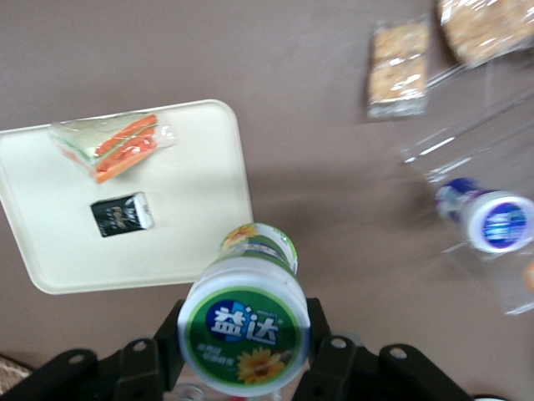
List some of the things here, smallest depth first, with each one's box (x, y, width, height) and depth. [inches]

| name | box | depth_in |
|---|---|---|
| clear plastic container | [178, 223, 132, 174] | 4.9 |
| packaged sandwich | [437, 0, 97, 68] | 14.2 |
| packaged sandwich | [368, 17, 62, 101] | 14.7 |
| packaged sandwich | [49, 113, 125, 70] | 15.1 |
| clear plastic container | [387, 51, 147, 263] | 16.6 |
| small black packet | [91, 192, 63, 45] | 18.0 |
| white tray | [0, 100, 253, 194] | 18.6 |

